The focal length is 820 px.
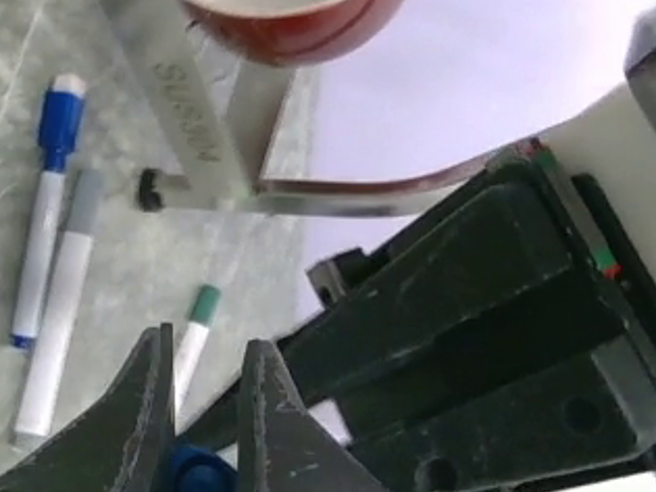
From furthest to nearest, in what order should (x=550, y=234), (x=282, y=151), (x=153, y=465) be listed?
1. (x=282, y=151)
2. (x=550, y=234)
3. (x=153, y=465)

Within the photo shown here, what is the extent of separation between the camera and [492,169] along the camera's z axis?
159 mm

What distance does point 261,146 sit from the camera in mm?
396

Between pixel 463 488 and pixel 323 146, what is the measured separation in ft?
2.089

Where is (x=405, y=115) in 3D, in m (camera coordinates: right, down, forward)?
(0.071, -0.121, 0.773)

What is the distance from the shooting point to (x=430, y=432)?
172mm

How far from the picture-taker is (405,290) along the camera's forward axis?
0.554 ft

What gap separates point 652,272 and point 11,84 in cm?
23.6

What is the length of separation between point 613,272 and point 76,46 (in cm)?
25.8

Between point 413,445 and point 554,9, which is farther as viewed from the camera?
point 554,9

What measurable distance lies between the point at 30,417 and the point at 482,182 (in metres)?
0.235

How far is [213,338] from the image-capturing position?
53.8 centimetres

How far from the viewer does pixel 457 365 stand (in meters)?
0.171

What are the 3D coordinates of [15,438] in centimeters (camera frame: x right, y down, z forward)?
(-12.8, 7.9, 32.2)

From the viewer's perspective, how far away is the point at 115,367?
406 millimetres

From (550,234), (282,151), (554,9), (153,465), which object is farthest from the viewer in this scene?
(554,9)

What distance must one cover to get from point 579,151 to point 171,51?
17.4 centimetres

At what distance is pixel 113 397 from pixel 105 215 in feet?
0.943

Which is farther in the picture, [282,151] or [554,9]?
[554,9]

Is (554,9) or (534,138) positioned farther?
(554,9)

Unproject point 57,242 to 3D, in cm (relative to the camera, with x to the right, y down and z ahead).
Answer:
(-11.5, -0.1, 33.8)

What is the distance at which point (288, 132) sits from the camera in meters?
0.672

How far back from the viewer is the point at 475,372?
16.9 cm
